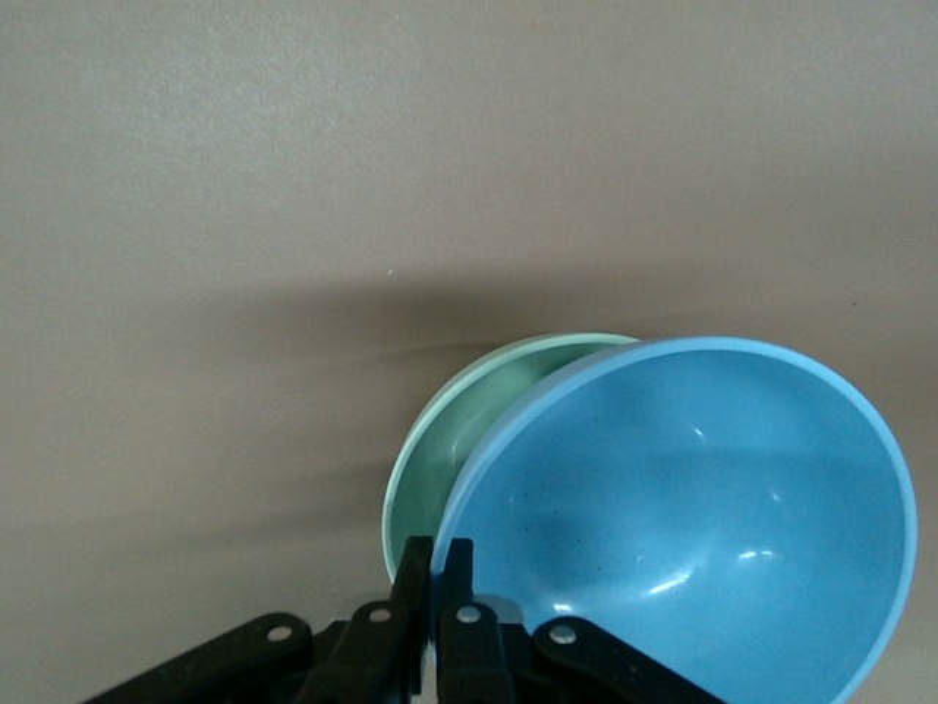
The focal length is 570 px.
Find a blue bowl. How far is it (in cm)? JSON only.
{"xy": [701, 497], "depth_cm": 17.5}
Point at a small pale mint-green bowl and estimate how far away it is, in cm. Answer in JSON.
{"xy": [458, 417], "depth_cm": 20.0}
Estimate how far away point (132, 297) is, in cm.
20.8
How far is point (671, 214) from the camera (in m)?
0.237
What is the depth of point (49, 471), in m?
0.219
